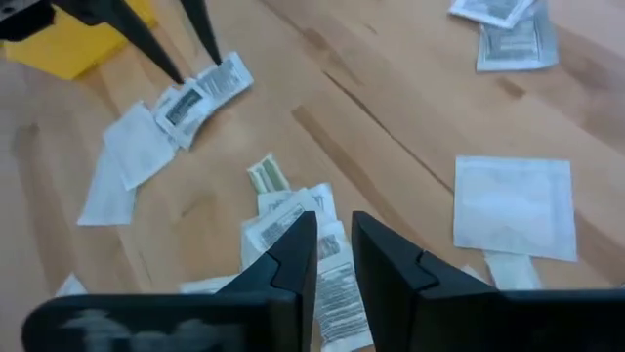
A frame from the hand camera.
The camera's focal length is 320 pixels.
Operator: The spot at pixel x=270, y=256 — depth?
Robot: About 7 cm
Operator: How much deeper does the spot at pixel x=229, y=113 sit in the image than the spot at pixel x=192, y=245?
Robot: About 4 cm
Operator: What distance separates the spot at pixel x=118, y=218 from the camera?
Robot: About 27 cm
